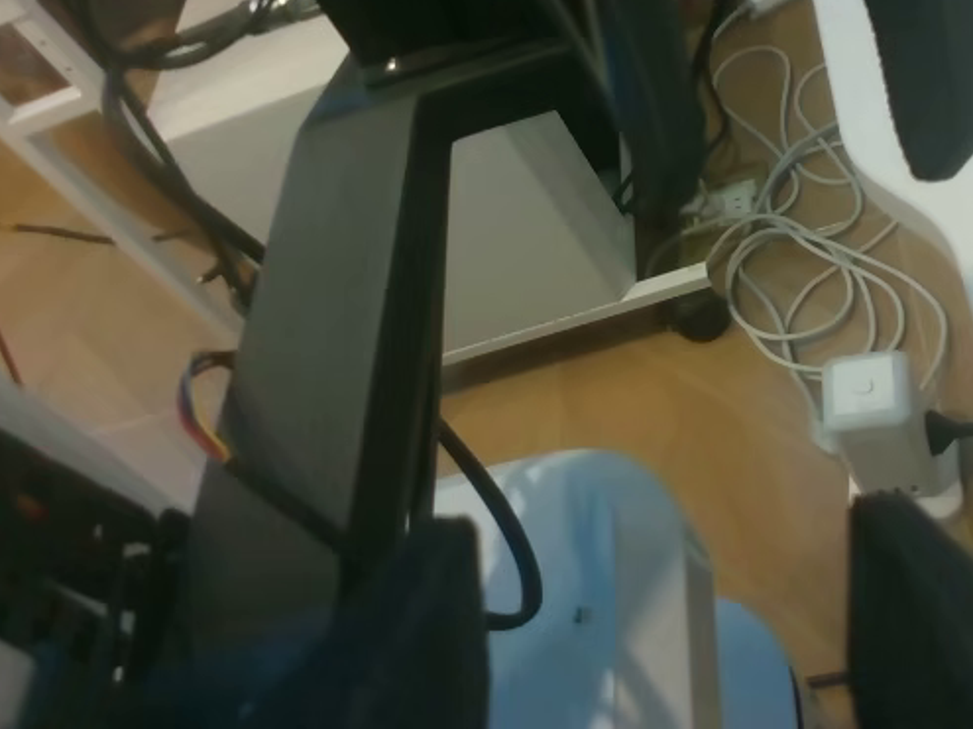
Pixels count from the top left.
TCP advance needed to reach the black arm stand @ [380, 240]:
30.8 cm.
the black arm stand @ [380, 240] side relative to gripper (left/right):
Left.
